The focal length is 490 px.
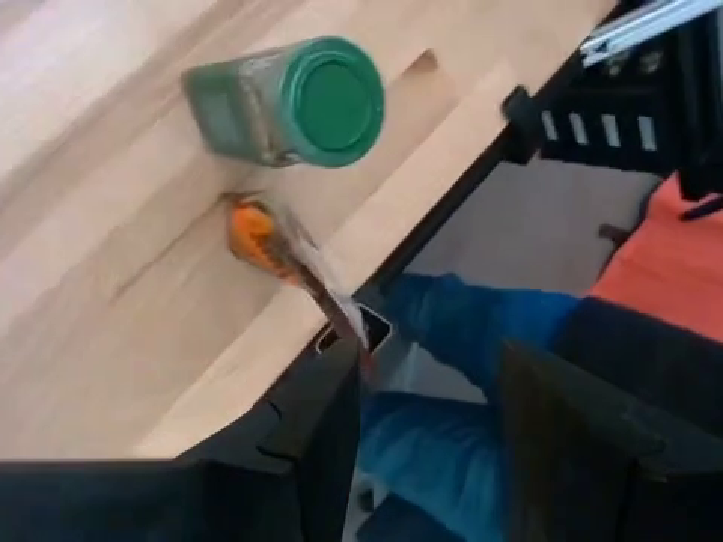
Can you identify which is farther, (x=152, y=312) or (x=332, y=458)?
(x=152, y=312)

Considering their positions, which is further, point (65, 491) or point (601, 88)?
point (601, 88)

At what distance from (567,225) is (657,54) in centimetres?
121.6

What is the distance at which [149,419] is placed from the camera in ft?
0.92

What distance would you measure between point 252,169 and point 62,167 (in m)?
0.09

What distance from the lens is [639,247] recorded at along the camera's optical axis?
168.6 centimetres

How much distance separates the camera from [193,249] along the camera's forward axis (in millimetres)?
267

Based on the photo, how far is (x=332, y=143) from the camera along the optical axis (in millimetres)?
177

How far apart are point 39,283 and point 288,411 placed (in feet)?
0.71

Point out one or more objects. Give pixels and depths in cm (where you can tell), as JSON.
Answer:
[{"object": "green-lidded jar", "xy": [300, 97], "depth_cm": 16.8}, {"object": "brown-orange packet", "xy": [286, 255]}]

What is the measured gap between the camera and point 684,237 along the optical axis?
1.60 m

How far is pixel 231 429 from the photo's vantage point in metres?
0.07

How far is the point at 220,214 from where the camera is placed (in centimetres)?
27.1

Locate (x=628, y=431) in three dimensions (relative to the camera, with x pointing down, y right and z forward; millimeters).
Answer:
(21, 34, 61)

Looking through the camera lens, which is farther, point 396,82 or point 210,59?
point 396,82

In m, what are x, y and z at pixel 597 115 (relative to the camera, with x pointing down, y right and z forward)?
(-0.179, 0.270, 0.550)

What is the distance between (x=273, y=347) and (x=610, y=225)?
1.75m

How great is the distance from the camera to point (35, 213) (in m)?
0.22
